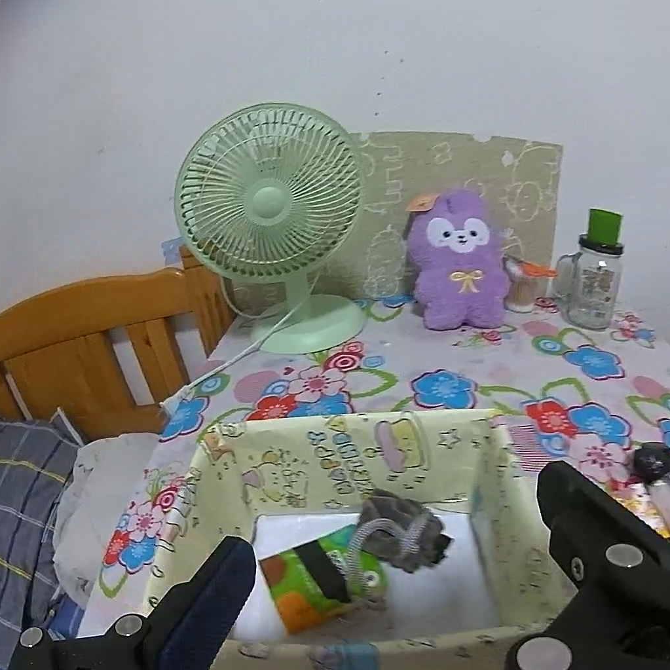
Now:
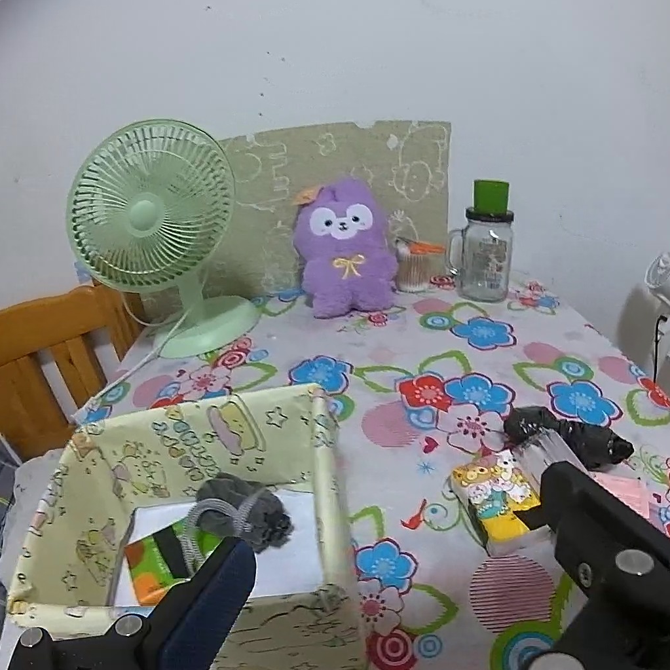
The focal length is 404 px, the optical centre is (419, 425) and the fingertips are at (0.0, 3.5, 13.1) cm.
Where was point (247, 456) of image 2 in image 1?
[407, 473]
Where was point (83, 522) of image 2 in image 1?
[213, 533]
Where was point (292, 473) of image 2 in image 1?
[446, 493]
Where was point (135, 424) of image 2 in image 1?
[283, 431]
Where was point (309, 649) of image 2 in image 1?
out of view
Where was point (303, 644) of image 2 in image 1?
[479, 668]
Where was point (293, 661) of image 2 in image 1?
out of view
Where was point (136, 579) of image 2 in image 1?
[279, 598]
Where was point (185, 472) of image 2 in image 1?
[333, 485]
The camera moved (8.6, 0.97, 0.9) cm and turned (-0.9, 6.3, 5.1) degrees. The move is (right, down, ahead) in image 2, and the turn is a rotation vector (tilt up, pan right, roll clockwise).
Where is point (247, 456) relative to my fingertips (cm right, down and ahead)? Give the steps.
Match in image 1: (407, 473)
Lens distortion: too large to triangulate
Depth by eye ≈ 26.7 cm
Right of the camera ≈ -12.2 cm
Down from the camera ≈ 2.1 cm
From the fingertips = (right, down, depth) − fingertips = (-12.2, 2.1, 26.7) − (0.0, 3.5, 13.1) = (-12.2, -1.4, 13.6) cm
Would closing now pinch that exact spot? no
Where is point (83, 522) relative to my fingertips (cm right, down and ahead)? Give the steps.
Match in image 1: (213, 533)
Lens distortion: too large to triangulate
Depth by eye ≈ 20.0 cm
Right of the camera ≈ -23.2 cm
Down from the camera ≈ 6.7 cm
From the fingertips = (right, down, depth) − fingertips = (-23.2, 6.7, 20.0) − (0.0, 3.5, 13.1) = (-23.2, 3.2, 6.9) cm
Would closing now pinch that exact spot? no
